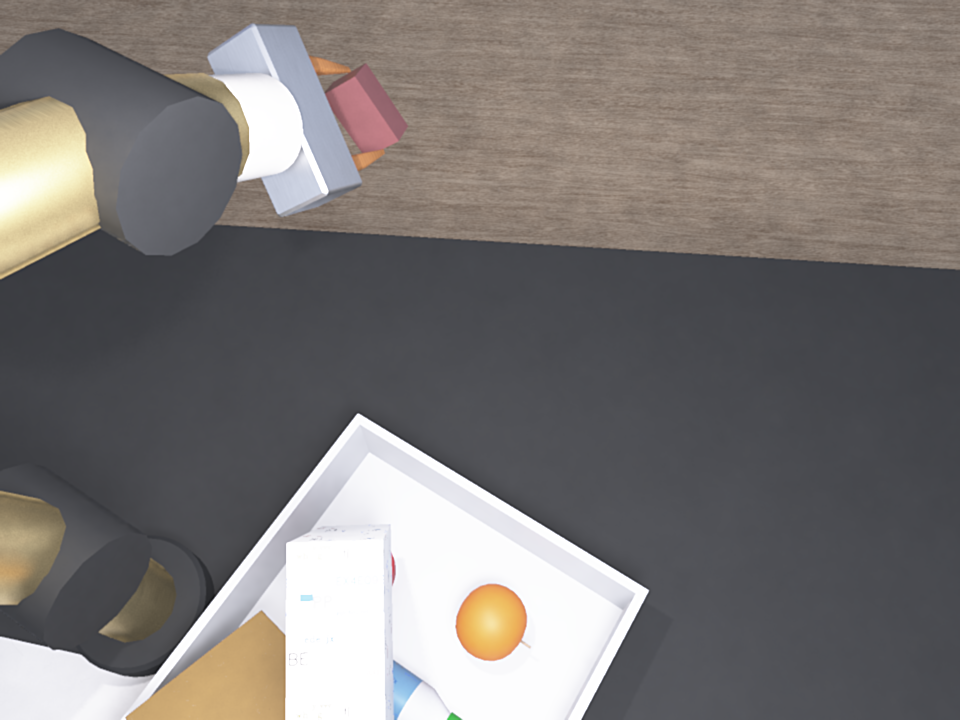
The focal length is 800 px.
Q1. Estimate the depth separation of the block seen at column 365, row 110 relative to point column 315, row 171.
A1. The depth of the block seen at column 365, row 110 minus the depth of point column 315, row 171 comes out to 9.6 centimeters.

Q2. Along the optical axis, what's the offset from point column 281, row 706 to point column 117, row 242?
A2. Depth-wise, point column 117, row 242 exceeds point column 281, row 706 by 34.6 centimeters.

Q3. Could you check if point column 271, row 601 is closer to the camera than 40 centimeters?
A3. No.

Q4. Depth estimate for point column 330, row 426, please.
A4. The distance from the camera to point column 330, row 426 comes out to 81.9 centimeters.

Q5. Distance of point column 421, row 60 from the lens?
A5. Point column 421, row 60 is at a depth of 193.6 centimeters.

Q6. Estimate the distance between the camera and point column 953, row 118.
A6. From the viewpoint of this photo, point column 953, row 118 is 184.6 centimeters away.

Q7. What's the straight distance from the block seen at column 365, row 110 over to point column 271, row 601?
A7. From the block seen at column 365, row 110 to point column 271, row 601 it is 44.2 centimeters.

